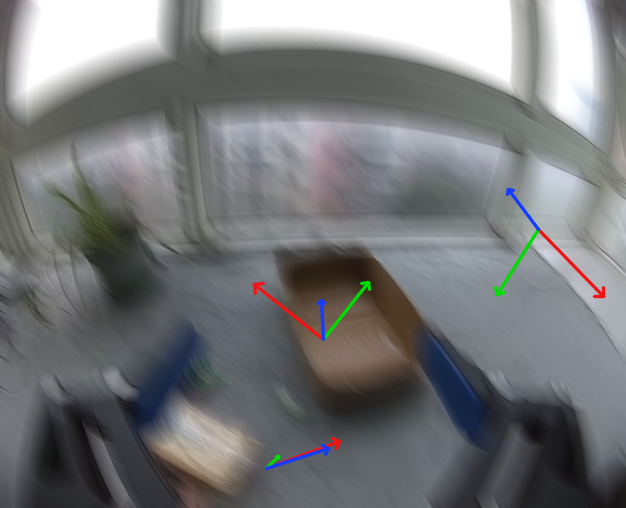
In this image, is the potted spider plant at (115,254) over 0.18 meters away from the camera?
yes
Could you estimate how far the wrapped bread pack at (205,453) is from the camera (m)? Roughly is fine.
Its depth is about 0.20 meters.
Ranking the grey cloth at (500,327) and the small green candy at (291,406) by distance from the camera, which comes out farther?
the grey cloth
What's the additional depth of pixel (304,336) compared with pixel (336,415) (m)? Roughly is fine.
Looks like 0.11 meters.
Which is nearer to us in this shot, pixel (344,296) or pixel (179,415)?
Pixel (179,415) is closer.
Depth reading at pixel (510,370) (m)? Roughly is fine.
Approximately 0.32 meters.
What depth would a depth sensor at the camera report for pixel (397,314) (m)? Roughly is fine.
The camera is 0.41 meters from pixel (397,314).
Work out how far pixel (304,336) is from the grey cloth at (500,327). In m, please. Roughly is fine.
About 0.38 meters apart.
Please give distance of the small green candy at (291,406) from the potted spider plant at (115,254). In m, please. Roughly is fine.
roughly 0.39 meters
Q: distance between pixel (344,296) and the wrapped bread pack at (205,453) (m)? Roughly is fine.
I get 0.35 meters.
